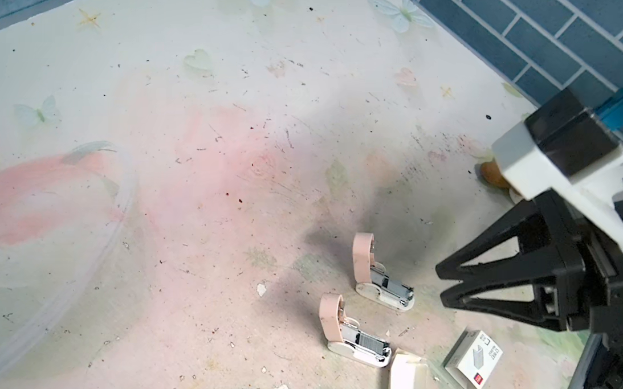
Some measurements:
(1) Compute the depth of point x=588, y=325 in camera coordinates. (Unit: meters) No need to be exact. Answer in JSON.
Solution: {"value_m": 0.25}
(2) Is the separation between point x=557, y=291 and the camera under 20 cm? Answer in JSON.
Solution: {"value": false}
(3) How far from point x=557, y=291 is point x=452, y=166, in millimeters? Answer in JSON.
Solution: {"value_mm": 309}
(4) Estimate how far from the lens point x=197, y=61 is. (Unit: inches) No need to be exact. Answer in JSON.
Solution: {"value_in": 20}
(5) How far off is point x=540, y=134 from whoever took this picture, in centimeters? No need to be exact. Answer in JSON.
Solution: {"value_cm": 23}
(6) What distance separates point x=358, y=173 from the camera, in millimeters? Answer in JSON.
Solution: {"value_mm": 488}
